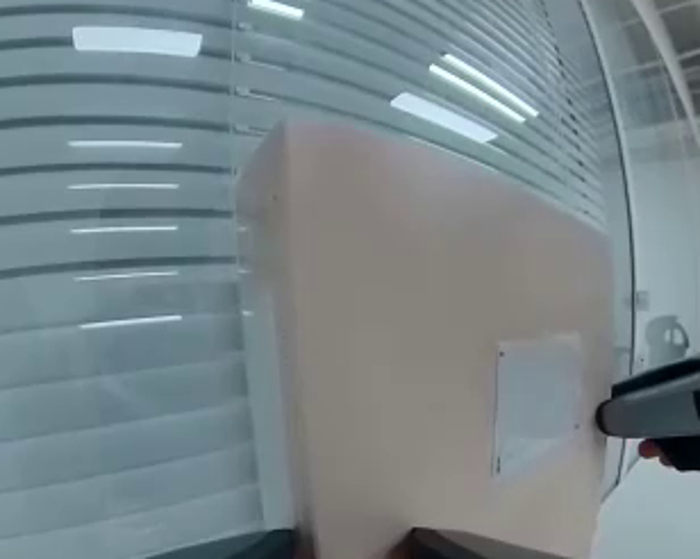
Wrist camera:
Need the closer of the spot at x=401, y=378 and the spot at x=537, y=423 to the camera. the spot at x=401, y=378
Need the closer of the spot at x=455, y=121 and the spot at x=135, y=457 to the camera. the spot at x=135, y=457
Need the closer of the spot at x=319, y=326 and the spot at x=510, y=457 to the camera. the spot at x=319, y=326
Estimate the camera's range to the box at x=412, y=396. 0.098 meters
What's the range from the camera to the spot at x=462, y=337? 0.109 meters
How far from the box at x=412, y=396 is the spot at x=401, y=378? 0.007 meters
Next, the distance between the spot at x=135, y=457 and the spot at x=510, y=457. 0.154 meters
